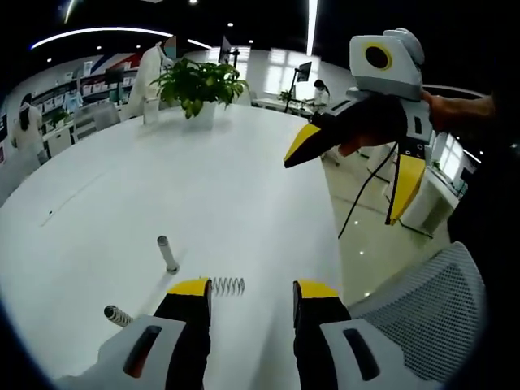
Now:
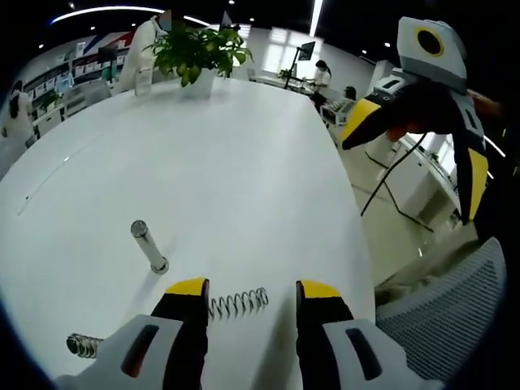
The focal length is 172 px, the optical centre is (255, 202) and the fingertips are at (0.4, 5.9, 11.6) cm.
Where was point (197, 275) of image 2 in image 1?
[204, 274]
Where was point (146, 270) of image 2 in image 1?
[162, 271]
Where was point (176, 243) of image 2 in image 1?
[185, 252]
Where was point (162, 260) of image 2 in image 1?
[175, 264]
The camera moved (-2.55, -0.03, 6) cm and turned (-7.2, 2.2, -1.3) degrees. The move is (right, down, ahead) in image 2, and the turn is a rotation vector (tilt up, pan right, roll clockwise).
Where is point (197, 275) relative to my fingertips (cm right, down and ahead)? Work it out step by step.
Same point in image 1: (204, 274)
Lens distortion: too large to triangulate
Depth ≈ 13.1 cm
Right of the camera ≈ -4.9 cm
Down from the camera ≈ 6.1 cm
Offset = (right, down, depth) - fingertips = (-4.9, 6.1, 13.1) - (0.4, 5.9, 11.6) = (-5.3, 0.2, 1.5) cm
Between the fingers? no
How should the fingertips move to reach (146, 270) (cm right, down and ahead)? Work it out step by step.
Same point in image 1: (162, 271)
Lens distortion: large, but it mostly cancels out here
Without the rotation = (162, 271) rotated by (7.2, -2.2, 1.3) degrees = (156, 246)
Parallax in y = 246 - 270 = -24 px
Pixels from centre = 246 - 202 = 44 px
Depth = (focal length × move down - pixels from centre × move ahead) / parallax = (172 × (-0.03) - 44 × 6) / (-24) = (-5.16 - 264) / (-24) = -269.16 / (-24) = 11.2 cm
Right of the camera ≈ -8.8 cm
Down from the camera ≈ 5.5 cm
Offset = (right, down, depth) - fingertips = (-8.8, 5.5, 11.2) - (0.4, 5.9, 11.6) = (-9.2, -0.4, -0.4) cm
Between the fingers? no
